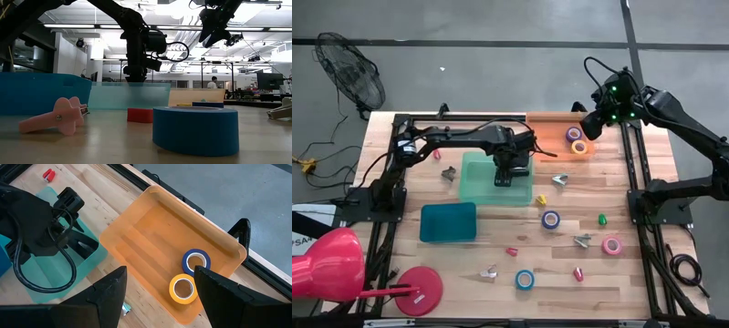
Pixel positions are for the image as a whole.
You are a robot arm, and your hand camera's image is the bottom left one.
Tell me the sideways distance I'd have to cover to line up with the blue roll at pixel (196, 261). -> That's 4.0 inches right.
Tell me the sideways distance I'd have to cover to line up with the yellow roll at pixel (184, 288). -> That's 2.7 inches right.
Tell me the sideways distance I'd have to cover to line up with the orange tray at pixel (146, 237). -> That's 0.7 inches left.
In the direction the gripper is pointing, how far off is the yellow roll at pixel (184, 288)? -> Around 7.1 inches to go.
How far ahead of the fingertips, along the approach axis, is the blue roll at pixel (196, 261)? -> It's 8.5 inches.
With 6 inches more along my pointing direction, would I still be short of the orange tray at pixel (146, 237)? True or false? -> true
